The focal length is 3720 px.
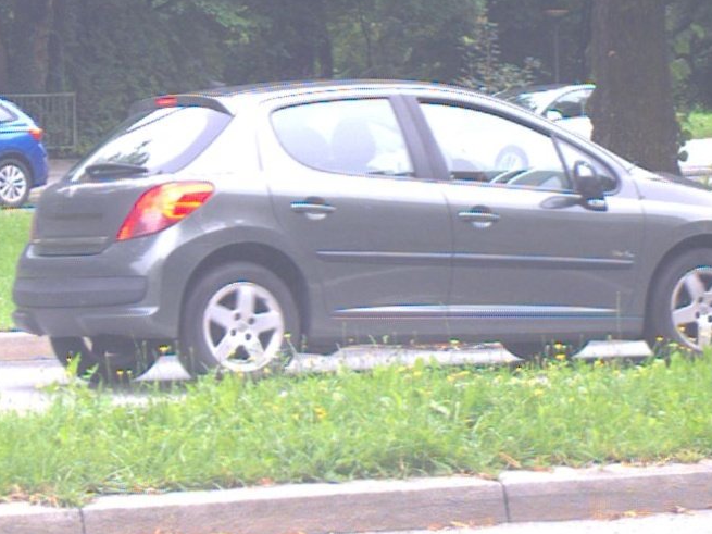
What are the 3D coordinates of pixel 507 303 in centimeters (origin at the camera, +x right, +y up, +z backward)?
(72, -18, -1791)

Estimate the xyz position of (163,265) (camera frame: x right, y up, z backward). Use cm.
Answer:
(-89, 0, -1730)

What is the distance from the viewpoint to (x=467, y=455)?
1187 centimetres

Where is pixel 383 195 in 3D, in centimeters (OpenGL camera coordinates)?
(13, 34, -1773)

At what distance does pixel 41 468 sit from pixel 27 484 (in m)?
0.15

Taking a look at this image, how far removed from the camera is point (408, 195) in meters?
17.7

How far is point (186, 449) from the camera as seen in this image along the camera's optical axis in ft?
38.3

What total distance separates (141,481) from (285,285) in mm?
5903

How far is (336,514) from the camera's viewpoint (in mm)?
11355

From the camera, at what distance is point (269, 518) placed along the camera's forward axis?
36.9 ft

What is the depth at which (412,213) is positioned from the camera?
57.9ft

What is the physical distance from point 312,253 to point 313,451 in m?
5.66

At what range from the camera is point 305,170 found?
18.6 m

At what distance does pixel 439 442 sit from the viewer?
1186 centimetres

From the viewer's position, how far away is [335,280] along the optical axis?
689 inches
